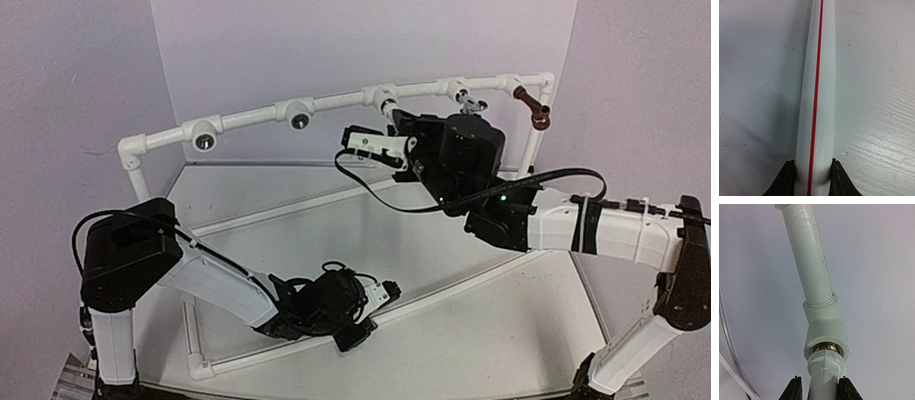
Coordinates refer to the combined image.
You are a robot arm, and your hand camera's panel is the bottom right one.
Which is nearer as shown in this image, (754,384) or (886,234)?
(886,234)

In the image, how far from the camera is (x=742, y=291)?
1.834 feet

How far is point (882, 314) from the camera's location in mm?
537

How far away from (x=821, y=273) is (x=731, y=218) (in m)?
0.656

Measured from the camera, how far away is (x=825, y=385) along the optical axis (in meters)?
0.084

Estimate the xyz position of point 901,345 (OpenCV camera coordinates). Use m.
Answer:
(0.325, 0.165, 0.535)

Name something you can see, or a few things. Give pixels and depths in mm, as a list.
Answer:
- white plastic faucet (825, 388): 83 mm
- white tee socket (825, 332): 122 mm

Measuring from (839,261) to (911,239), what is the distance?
12.39 inches

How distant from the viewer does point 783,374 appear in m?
0.563

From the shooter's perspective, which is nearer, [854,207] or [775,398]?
[854,207]

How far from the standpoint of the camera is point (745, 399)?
1.658ft

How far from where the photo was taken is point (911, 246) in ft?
1.707

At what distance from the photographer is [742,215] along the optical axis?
1.803 feet

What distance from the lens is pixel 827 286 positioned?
5.47 inches

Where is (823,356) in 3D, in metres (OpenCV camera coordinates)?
(0.004, 0.037, 0.104)

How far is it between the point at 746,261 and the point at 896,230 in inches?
23.10

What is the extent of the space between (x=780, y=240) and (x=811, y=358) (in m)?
0.529
